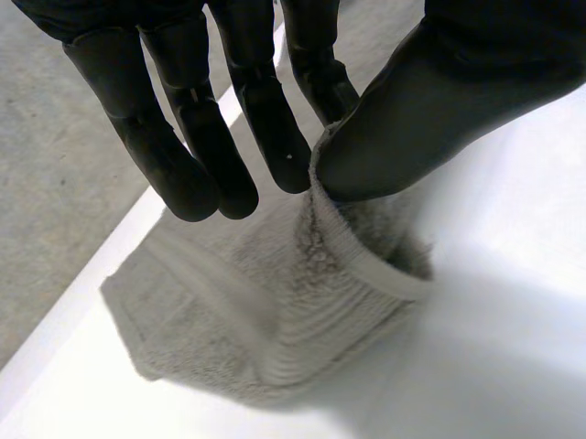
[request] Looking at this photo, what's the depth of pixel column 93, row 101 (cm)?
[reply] approx. 54.0 cm
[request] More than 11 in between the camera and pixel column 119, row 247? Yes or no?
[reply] yes
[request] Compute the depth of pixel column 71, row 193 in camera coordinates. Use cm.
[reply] approx. 53.8 cm
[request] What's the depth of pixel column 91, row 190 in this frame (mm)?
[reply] approx. 553 mm
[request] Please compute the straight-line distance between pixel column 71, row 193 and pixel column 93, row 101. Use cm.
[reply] approx. 14.3 cm
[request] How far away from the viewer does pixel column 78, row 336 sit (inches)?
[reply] approx. 15.4 in
